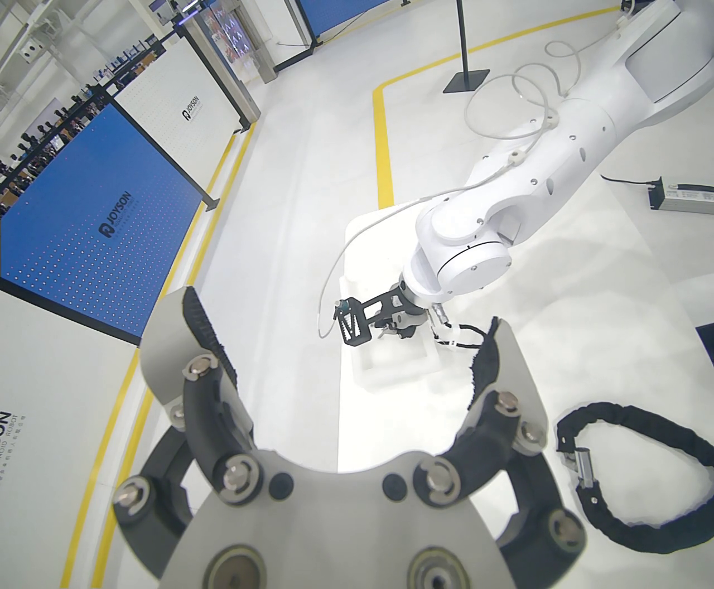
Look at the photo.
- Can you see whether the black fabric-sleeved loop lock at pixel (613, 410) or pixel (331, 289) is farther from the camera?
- pixel (331, 289)
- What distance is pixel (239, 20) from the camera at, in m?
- approx. 3.37 meters
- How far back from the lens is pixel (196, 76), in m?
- approx. 2.62 meters
